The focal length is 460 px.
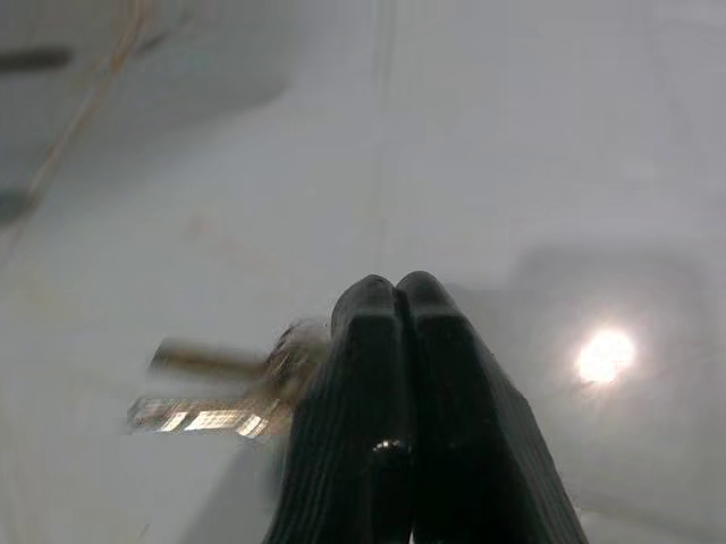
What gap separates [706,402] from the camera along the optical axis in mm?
104

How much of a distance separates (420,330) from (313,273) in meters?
0.056

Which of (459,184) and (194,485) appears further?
(459,184)

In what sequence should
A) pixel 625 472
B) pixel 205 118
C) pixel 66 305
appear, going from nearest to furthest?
pixel 625 472, pixel 66 305, pixel 205 118

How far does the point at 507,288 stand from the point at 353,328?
0.063 metres

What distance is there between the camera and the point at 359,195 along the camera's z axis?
13.6 centimetres

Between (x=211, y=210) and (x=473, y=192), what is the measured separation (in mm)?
77

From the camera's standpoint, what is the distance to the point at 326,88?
6.27 inches

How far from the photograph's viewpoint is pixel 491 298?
11.9 centimetres

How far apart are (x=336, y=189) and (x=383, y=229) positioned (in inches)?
0.79

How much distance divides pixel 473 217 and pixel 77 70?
6.03 inches

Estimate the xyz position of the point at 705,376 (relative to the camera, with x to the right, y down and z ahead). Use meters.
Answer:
(0.080, 0.025, 0.107)

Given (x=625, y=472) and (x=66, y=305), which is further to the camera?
(x=66, y=305)

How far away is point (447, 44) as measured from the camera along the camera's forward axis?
0.565 feet

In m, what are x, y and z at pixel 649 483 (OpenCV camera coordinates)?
(0.060, 0.045, 0.097)

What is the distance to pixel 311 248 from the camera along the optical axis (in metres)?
0.128

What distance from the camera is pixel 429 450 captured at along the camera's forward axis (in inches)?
2.37

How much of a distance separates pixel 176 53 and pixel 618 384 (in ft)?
0.586

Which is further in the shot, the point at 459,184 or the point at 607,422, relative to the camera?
the point at 459,184

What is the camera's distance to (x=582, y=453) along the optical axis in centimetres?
10.0

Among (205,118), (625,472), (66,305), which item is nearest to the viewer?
(625,472)

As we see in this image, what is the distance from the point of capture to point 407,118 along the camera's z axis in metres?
0.152

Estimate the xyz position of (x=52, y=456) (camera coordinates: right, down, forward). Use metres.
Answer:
(-0.073, 0.044, 0.109)
